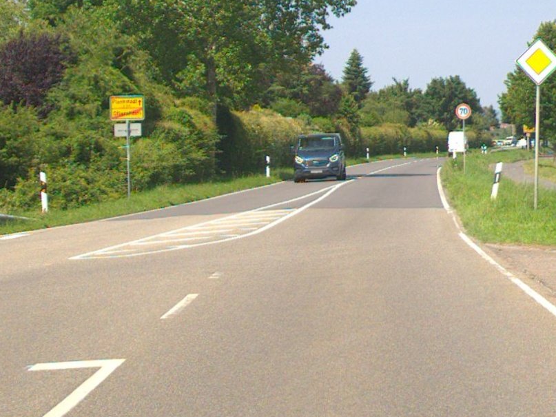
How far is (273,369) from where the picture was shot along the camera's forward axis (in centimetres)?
1533

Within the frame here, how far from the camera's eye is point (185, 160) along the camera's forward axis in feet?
256

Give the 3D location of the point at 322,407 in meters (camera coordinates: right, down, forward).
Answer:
(0.25, 1.09, 13.06)

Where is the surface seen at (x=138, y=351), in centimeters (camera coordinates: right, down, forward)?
(-97, 100, 1668)

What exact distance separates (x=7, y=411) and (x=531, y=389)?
3012mm

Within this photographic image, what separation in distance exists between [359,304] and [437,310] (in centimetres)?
116

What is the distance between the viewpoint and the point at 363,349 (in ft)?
54.2

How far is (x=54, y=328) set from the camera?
761 inches

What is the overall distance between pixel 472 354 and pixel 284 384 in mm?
2111

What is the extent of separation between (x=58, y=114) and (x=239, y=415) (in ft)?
201

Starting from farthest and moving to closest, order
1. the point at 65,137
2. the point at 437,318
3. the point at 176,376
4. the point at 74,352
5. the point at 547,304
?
the point at 65,137 → the point at 547,304 → the point at 437,318 → the point at 74,352 → the point at 176,376

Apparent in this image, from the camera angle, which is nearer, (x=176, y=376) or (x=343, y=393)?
(x=343, y=393)

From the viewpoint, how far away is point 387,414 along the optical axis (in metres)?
12.7

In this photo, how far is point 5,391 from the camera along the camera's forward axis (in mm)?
14343

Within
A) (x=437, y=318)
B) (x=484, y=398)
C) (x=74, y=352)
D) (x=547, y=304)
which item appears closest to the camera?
(x=484, y=398)

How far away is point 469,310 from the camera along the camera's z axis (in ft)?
65.2

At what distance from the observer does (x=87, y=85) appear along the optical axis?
263 feet

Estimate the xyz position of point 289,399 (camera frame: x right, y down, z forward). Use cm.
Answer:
(6, 108, 1353)

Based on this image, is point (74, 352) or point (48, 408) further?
point (74, 352)

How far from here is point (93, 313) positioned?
2064 cm

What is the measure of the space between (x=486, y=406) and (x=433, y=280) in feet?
36.6

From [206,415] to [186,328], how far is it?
581cm

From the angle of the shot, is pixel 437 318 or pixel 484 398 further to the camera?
pixel 437 318
